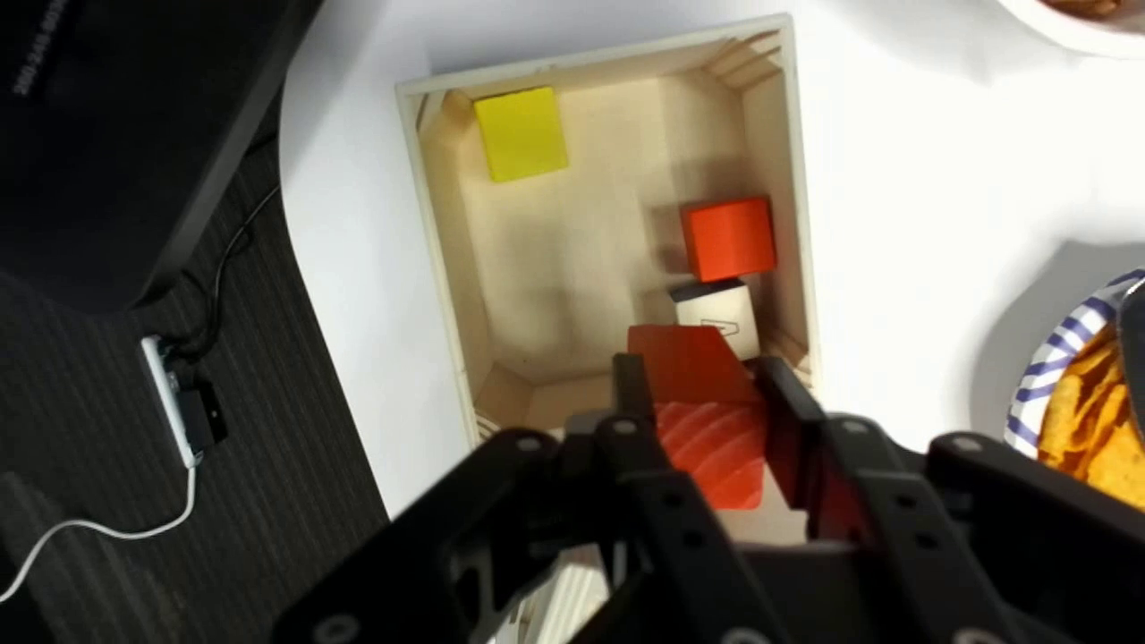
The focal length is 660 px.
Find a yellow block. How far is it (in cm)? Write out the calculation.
Position in the image: (521, 135)
Edges: (482, 142), (561, 126)
Apparent size = sqrt((561 - 482)^2 + (142 - 126)^2) = 81 px
Physical size: about 3.1 cm
Distance from the camera = focal length * physical size / apparent size = 660 * 3.1 / 81 = 25.3 cm
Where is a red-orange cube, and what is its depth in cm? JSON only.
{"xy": [731, 241], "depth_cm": 25.6}
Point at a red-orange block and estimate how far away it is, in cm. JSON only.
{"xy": [708, 428], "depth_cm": 15.3}
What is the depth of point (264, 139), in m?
1.05
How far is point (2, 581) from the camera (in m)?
1.21
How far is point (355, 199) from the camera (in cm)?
28.3
